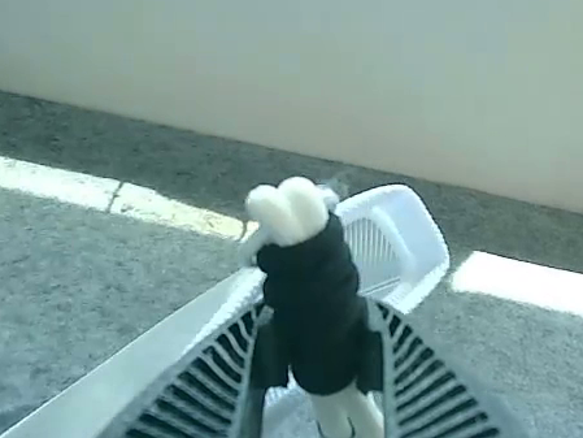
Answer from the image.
Q: I need to know which is nearer the camera, the point at (127, 287) or the point at (316, 27).
A: The point at (127, 287) is in front.
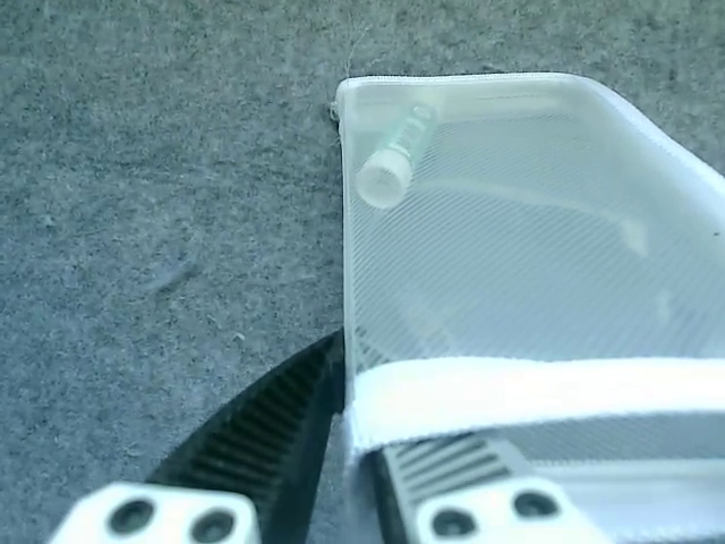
Q: I need to know which is nearer the camera, the point at (672, 238) or the point at (79, 392).
A: The point at (672, 238) is in front.
